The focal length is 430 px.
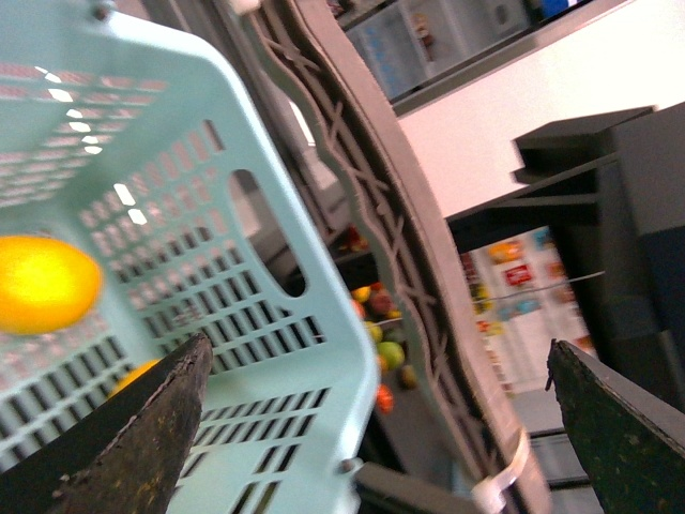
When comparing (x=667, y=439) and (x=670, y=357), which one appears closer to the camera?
(x=667, y=439)

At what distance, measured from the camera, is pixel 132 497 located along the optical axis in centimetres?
7.0

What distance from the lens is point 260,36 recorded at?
0.10 metres

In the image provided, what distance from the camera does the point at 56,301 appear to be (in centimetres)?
28.6

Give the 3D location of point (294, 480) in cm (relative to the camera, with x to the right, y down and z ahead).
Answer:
(-2.6, 12.2, 23.7)

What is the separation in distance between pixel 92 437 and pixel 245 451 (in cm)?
23.3

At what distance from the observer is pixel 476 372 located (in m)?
0.12

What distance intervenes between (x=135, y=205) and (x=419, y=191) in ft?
0.97

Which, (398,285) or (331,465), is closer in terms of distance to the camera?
(398,285)

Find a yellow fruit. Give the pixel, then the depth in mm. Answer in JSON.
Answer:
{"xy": [43, 284], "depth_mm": 278}

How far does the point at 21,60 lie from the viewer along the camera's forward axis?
0.19 m

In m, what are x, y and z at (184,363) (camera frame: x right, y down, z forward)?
(-0.031, 0.020, 0.085)

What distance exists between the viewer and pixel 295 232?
329 mm

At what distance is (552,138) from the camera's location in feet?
2.91

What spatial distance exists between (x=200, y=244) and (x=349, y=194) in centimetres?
26.0

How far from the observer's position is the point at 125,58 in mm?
236

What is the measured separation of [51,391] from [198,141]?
0.21 metres

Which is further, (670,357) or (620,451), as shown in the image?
(670,357)
